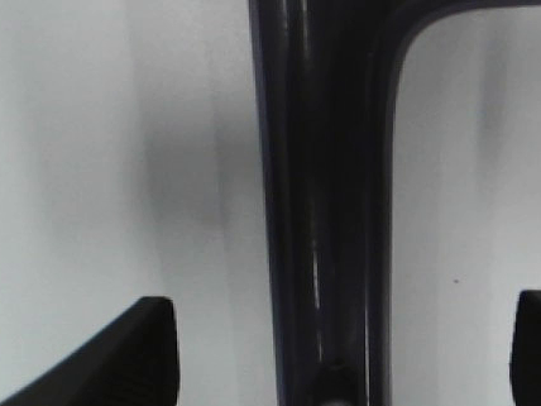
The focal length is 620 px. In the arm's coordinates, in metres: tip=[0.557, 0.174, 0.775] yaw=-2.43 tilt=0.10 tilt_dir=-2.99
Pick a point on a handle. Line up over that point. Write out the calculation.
Handle: pixel (321, 152)
Where the gripper would land: (326, 232)
Error right in the picture ~ -0.002 m
Error up in the picture ~ 0.021 m
Picture right, in the arm's axes = (cos(yaw), sin(yaw)) = (cos(-2.43), sin(-2.43)) = (-0.757, -0.653)
Picture up, in the arm's axes = (-sin(yaw), cos(yaw)) = (0.653, -0.757)
Move = error right * picture right + error up * picture up = -0.002 * (-0.757, -0.653) + 0.021 * (0.653, -0.757) = (0.015, -0.015) m
Goal = tip + move = (0.557, 0.174) + (0.015, -0.015) = (0.572, 0.159) m
Distance to move = sqrt(0.015**2 + (-0.015)**2) = 0.021 m
Lined up before the move (within 0.02 m)? 0.021 >= 0.02, so no
